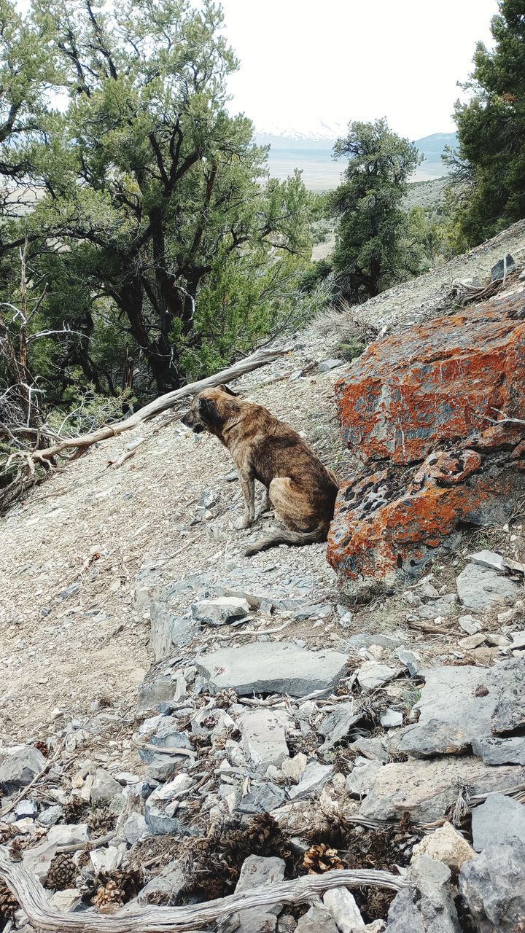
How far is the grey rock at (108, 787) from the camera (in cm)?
316.0
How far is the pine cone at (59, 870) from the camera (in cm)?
260.9
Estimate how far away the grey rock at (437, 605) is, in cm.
376.8
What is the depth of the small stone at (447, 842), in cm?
189.8
